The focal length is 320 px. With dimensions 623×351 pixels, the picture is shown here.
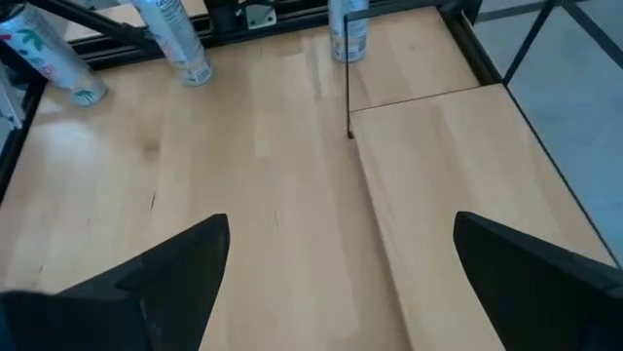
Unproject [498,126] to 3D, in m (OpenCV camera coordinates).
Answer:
(0.222, -0.059, 0.371)

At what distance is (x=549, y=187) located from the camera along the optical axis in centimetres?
32.9

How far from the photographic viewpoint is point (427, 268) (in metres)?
0.303

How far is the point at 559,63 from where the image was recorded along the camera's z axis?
1.420m

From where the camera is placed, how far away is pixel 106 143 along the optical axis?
0.485 metres

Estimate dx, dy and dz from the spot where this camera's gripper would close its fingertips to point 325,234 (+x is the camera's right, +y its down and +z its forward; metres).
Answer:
(0.006, 0.051, 0.268)

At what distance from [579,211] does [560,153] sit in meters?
1.147

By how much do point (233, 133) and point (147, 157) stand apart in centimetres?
13.1

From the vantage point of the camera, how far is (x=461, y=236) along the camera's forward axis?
102mm

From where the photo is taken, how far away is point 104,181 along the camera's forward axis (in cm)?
44.9

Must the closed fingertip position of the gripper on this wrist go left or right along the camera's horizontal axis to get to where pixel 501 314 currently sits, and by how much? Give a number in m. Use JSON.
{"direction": "right", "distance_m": 0.041}

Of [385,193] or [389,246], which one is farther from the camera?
[385,193]

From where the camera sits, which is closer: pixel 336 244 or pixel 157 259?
pixel 157 259

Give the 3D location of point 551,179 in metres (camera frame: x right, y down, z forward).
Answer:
(0.256, 0.004, 0.333)

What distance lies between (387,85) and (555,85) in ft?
4.317

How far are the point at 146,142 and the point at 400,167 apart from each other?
1.228 ft

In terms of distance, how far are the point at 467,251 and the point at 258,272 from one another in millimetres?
299

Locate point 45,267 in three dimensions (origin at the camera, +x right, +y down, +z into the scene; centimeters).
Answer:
(-33.7, 11.5, 39.3)

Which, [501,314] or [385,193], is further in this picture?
[385,193]

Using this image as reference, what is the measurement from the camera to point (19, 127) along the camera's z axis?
1.685ft

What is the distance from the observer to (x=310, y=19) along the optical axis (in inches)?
22.35

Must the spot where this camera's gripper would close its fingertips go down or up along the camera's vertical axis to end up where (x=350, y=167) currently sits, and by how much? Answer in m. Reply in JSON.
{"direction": "up", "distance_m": 0.030}

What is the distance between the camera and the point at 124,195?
0.434 meters

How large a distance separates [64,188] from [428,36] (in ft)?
2.018

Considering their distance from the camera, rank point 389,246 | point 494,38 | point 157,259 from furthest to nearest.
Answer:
1. point 494,38
2. point 389,246
3. point 157,259

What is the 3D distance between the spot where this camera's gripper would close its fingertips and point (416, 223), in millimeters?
240

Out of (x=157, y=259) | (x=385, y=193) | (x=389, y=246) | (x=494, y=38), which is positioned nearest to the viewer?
(x=157, y=259)
